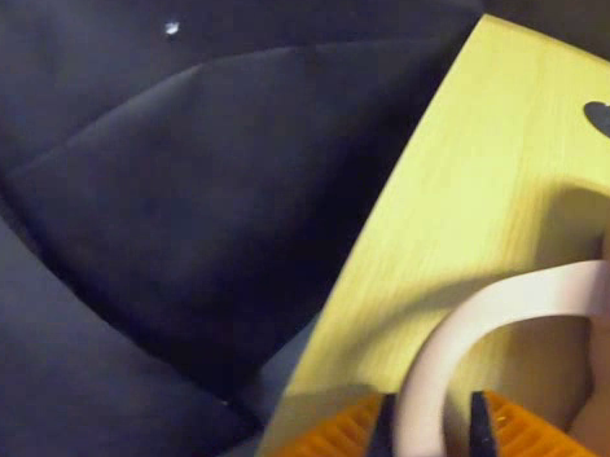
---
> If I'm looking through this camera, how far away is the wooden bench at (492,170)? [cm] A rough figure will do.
approximately 24 cm
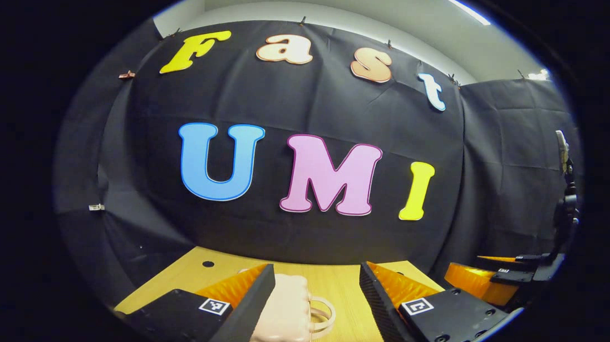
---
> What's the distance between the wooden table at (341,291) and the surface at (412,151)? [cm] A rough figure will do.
approximately 73 cm
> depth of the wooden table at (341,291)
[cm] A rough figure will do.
approximately 52 cm
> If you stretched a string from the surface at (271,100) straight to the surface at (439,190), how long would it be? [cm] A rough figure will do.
approximately 89 cm
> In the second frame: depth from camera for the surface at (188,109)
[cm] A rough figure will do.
approximately 57 cm
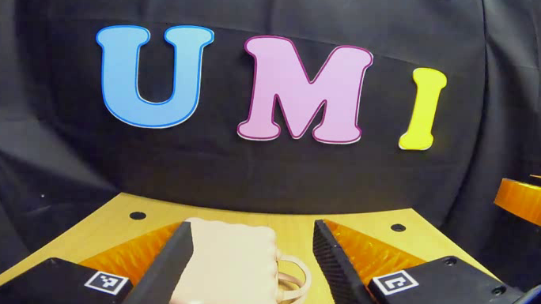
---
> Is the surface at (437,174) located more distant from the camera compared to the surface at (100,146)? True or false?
true
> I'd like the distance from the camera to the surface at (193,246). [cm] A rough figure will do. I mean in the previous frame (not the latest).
approximately 71 cm
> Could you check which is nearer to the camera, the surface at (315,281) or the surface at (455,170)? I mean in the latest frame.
the surface at (315,281)
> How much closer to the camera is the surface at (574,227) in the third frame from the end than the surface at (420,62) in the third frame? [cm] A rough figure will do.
45 cm
